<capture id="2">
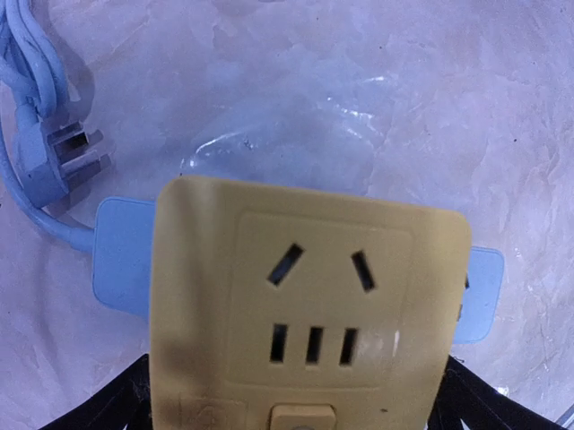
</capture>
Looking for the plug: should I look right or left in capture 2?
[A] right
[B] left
[B]
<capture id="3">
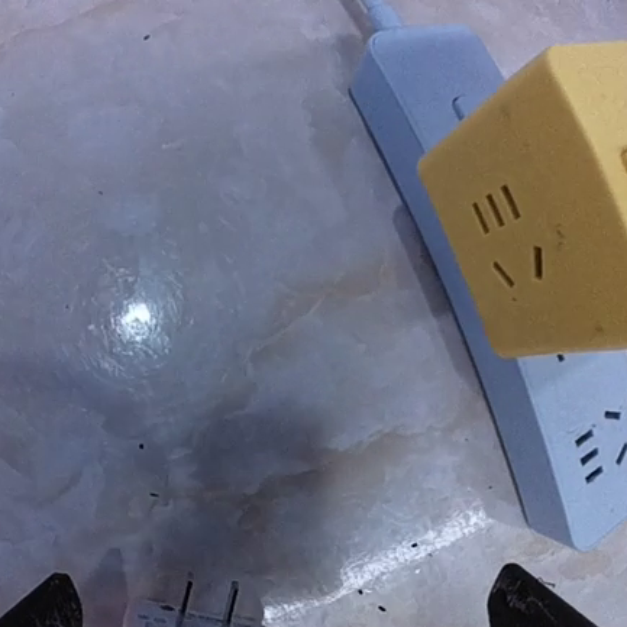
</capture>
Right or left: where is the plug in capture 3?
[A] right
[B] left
[A]
